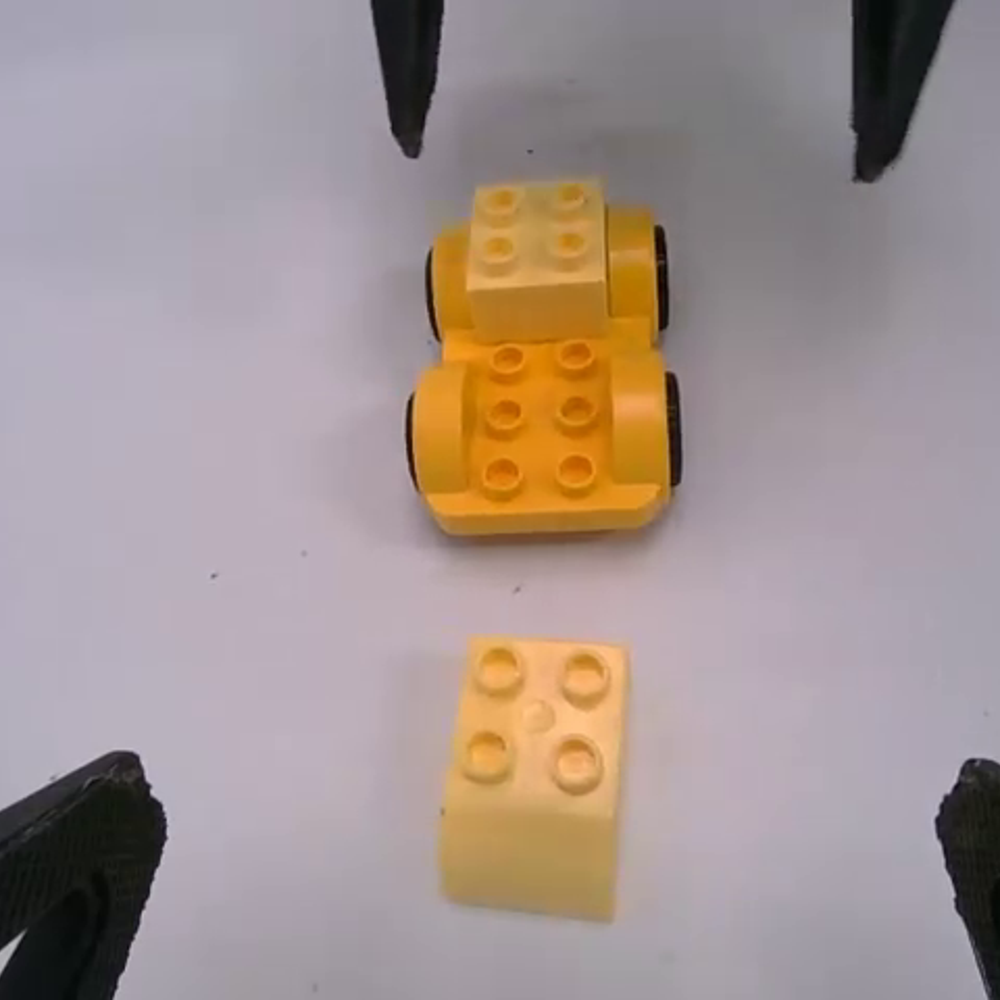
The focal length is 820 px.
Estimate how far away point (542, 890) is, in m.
0.15
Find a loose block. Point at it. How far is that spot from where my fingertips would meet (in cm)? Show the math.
Where the fingertips would meet: pixel (547, 803), depth ≈ 9.5 cm
Loose block: pixel (534, 823), depth ≈ 14.5 cm
Ahead = object depth - fingertip depth = 14.5 - 9.5 = 5.0 cm
Right of the fingertips ≈ -0.2 cm
Down from the fingertips ≈ 2.2 cm
Total distance = √(ahead² + right² + down²) = √(5.0² + (-0.2)² + 2.2²) = 5.5 cm
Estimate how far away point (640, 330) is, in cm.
19.7
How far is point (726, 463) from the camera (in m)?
0.20
